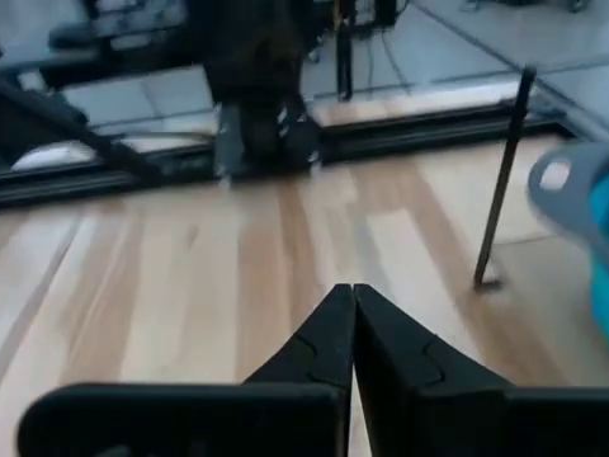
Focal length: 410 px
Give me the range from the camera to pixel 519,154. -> About 48.6cm.
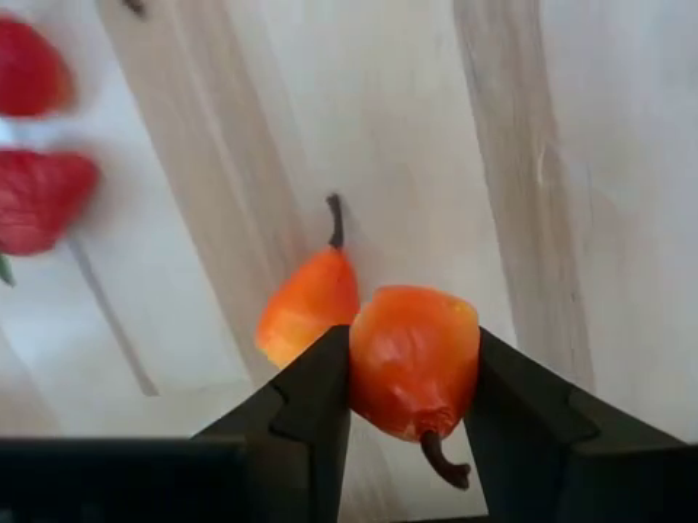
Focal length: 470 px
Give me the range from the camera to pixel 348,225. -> About 13.8cm.
